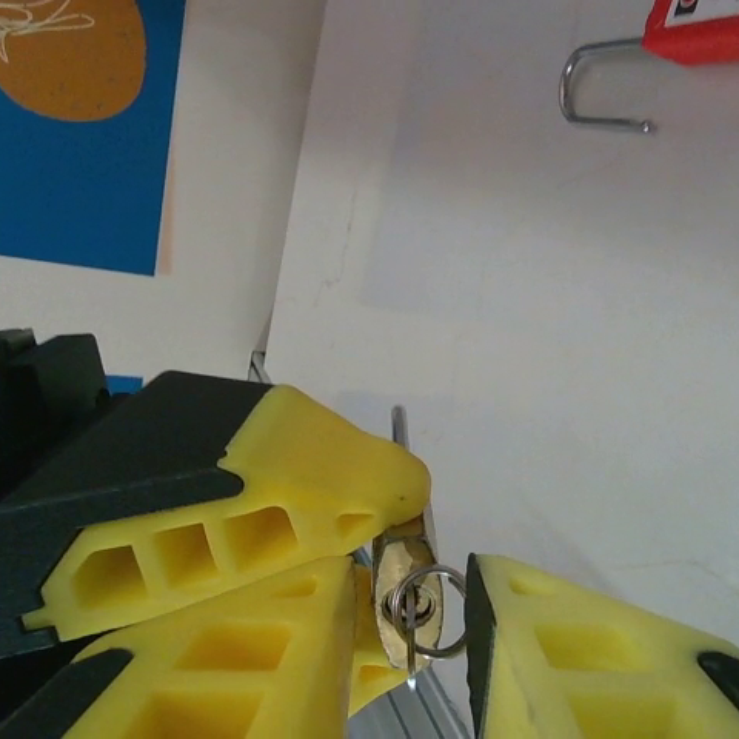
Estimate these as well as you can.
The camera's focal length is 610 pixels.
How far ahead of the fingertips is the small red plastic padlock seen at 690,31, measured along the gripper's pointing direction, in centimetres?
I'd say 13 centimetres.
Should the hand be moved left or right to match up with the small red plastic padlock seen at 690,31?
Should be right.
